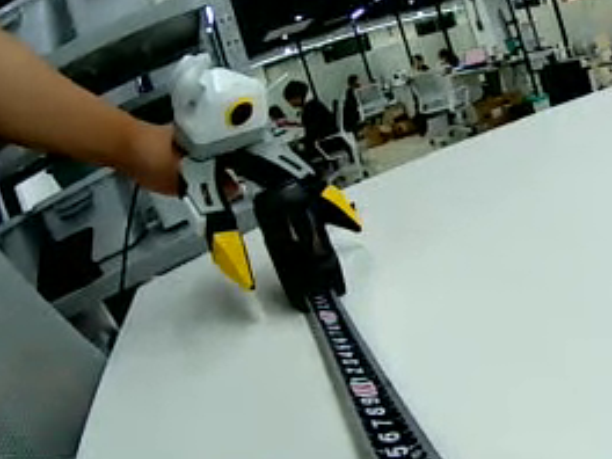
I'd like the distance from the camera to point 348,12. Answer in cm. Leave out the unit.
549.7
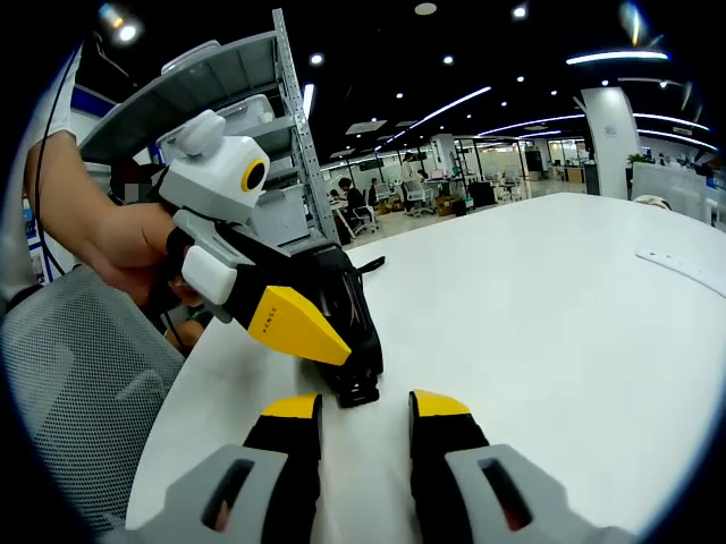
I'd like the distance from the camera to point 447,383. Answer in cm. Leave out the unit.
12.9
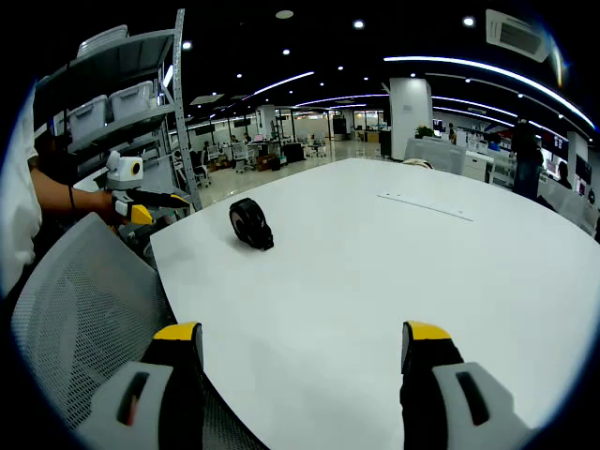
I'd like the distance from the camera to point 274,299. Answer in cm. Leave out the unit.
25.6
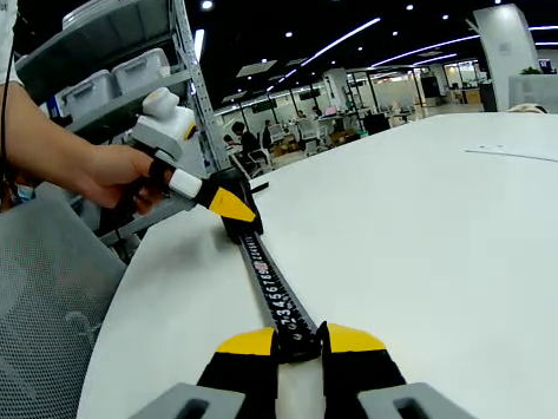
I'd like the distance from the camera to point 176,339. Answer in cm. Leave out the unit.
16.0
